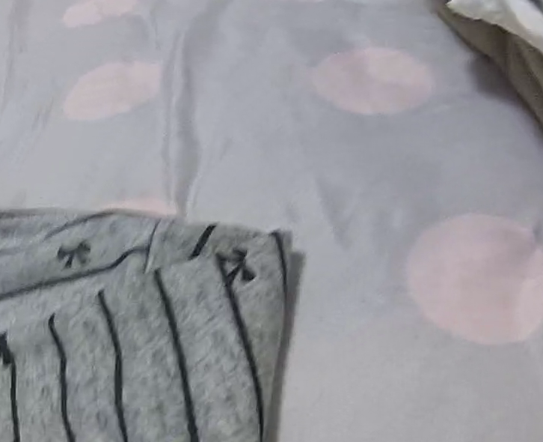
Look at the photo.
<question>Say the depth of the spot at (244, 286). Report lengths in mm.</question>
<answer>Estimated at 230 millimeters.</answer>
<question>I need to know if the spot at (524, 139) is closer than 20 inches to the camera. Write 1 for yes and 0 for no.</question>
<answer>1</answer>
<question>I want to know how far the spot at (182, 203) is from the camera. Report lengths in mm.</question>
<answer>286 millimeters, roughly.</answer>
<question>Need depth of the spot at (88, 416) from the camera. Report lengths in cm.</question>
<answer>Maybe 20.7 centimeters.</answer>
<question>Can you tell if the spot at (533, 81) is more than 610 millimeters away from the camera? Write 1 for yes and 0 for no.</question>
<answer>0</answer>
